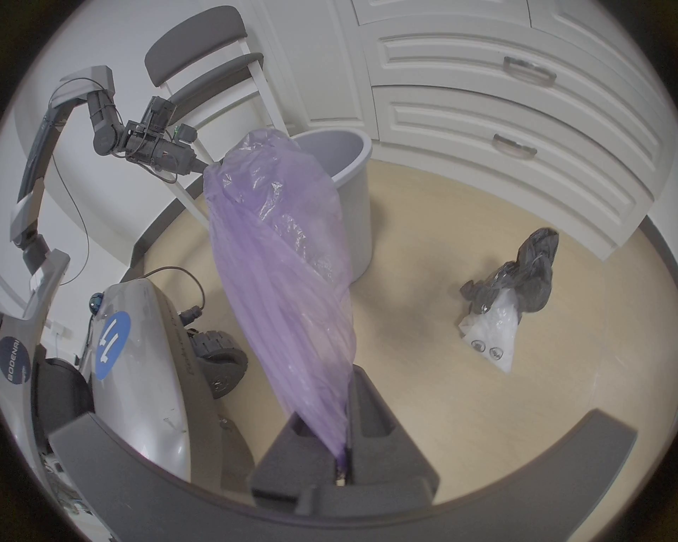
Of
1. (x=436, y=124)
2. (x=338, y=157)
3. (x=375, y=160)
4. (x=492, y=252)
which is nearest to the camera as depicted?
(x=338, y=157)

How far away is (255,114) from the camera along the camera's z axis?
0.916 meters

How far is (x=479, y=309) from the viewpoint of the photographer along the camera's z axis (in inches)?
8.93

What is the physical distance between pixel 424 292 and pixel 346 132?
1.018 ft

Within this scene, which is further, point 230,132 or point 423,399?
point 230,132

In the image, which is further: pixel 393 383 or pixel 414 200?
pixel 414 200

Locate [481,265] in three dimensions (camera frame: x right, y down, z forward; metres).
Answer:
(0.298, -0.013, 0.322)

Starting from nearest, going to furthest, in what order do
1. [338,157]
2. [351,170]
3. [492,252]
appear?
[351,170]
[338,157]
[492,252]

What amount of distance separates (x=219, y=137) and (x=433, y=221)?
132.1 centimetres

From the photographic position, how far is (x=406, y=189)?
49.1 cm

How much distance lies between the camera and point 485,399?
8.09 inches

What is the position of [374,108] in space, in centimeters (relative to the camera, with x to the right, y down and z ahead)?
(10.7, -49.8, 43.4)

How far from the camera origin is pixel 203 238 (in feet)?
2.084

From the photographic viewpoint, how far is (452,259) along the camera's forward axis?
1.139ft

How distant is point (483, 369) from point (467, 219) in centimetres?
33.9

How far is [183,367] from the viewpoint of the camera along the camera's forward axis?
14.3 centimetres

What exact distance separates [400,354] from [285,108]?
1.014 m

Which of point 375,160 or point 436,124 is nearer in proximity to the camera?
point 436,124

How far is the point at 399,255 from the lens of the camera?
38.6cm

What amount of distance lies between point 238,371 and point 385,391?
10.70 inches

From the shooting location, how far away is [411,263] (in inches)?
14.46

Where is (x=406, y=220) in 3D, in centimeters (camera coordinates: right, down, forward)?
(17.0, -13.0, 43.2)

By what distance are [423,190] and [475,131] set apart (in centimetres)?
21.3
